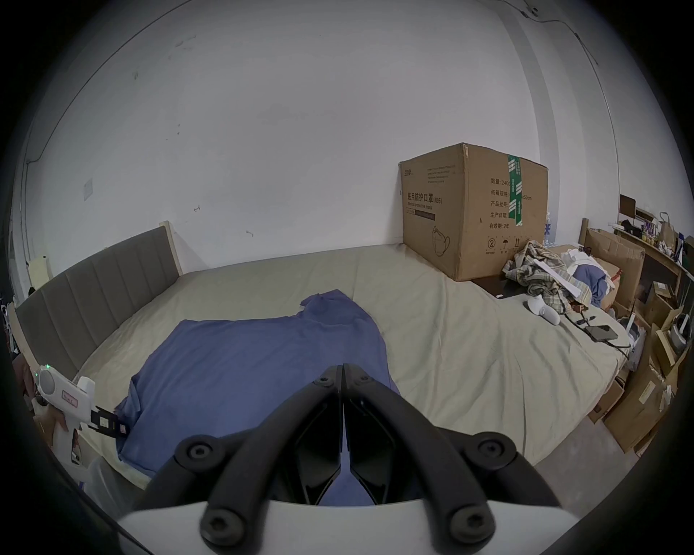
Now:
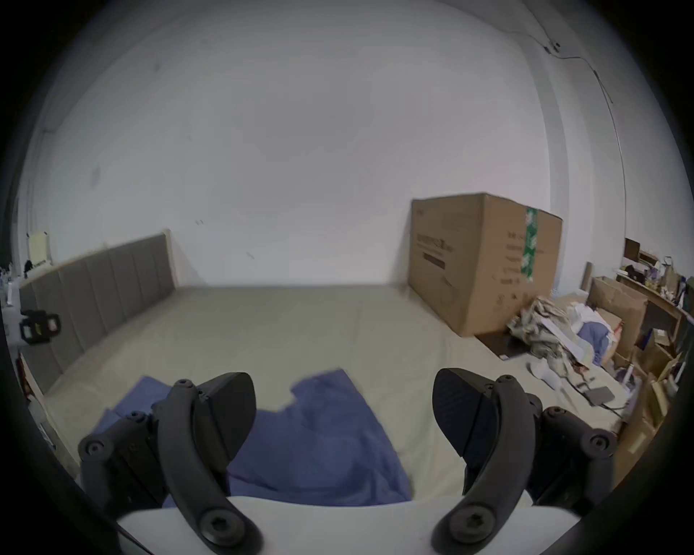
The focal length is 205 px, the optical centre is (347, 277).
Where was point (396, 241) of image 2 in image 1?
[388, 203]
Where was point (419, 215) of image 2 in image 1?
[407, 176]
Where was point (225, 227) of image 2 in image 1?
[222, 208]
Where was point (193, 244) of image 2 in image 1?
[193, 230]
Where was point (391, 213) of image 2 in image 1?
[380, 176]
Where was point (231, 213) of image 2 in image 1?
[226, 194]
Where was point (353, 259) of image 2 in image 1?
[348, 223]
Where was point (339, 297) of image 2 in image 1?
[339, 261]
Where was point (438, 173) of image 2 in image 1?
[423, 135]
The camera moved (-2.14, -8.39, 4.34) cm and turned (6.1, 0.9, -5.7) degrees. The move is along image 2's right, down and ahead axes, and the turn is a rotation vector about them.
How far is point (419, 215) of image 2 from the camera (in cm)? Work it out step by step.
Same point in image 1: (407, 176)
Lens distortion: too large to triangulate
Depth by eye ≈ 99.0 cm
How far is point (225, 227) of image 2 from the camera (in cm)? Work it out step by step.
Same point in image 1: (222, 208)
Lens distortion: too large to triangulate
Depth by eye ≈ 102.2 cm
